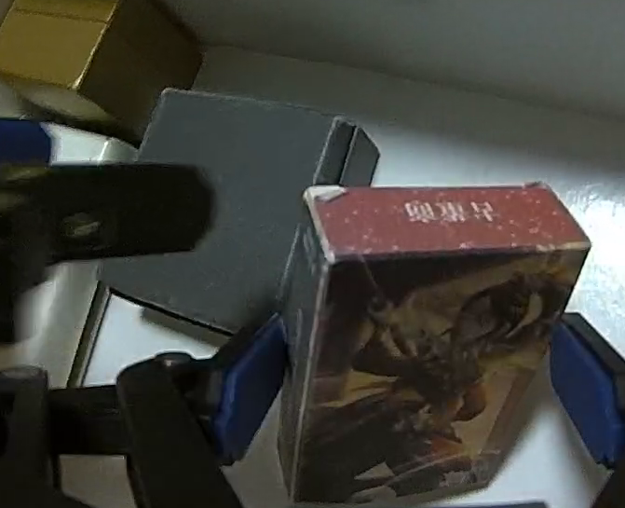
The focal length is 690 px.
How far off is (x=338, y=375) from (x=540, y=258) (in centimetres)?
4.1

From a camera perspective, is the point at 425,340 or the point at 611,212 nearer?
the point at 425,340

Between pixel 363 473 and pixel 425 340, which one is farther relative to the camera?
pixel 363 473

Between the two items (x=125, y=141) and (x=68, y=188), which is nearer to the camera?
(x=68, y=188)

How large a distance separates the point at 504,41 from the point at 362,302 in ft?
0.36

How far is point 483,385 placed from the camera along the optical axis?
13.7cm

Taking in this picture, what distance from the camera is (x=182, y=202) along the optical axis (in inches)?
6.40

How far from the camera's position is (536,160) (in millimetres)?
214

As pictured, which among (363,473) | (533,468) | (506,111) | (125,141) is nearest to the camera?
(363,473)

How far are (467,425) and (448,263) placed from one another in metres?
0.05

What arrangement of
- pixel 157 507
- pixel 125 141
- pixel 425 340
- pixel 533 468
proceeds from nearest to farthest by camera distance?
pixel 157 507 → pixel 425 340 → pixel 533 468 → pixel 125 141

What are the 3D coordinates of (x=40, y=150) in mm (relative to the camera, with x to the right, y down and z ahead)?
(-82, -29, 197)

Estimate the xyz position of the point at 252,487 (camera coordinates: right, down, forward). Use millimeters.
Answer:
(-19, 69, 201)

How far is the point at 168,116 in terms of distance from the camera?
0.775 ft

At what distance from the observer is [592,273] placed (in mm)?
200

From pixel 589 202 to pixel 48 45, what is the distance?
19.5 centimetres

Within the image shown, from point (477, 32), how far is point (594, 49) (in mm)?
35

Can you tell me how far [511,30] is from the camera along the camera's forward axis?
0.586 ft

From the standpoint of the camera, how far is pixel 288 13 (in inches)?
8.67

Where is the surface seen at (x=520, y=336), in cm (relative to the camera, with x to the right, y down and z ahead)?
(3.9, 1.6, 12.8)

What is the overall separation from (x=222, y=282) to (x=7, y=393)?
12.1 cm

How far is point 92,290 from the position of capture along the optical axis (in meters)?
0.26

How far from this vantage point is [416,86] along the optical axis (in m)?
0.23
